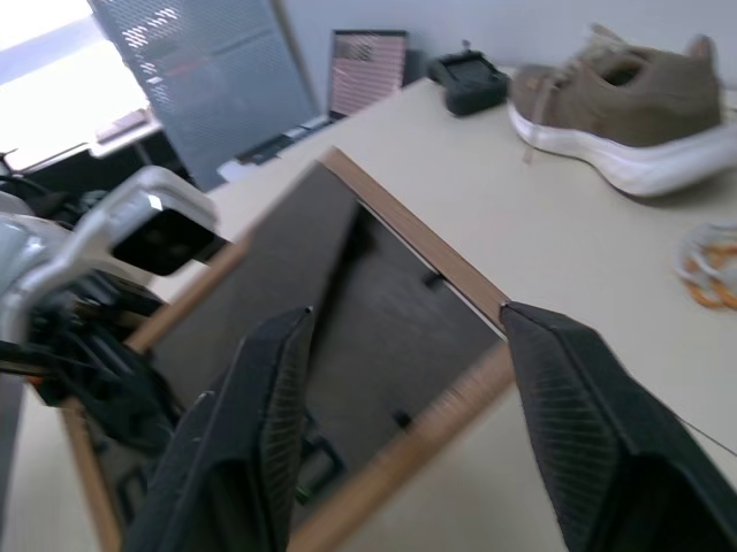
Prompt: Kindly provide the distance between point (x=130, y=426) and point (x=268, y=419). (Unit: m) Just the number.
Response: 0.142

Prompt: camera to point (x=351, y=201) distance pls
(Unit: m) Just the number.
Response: 0.194

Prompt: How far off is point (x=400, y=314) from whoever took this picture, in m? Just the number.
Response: 0.158

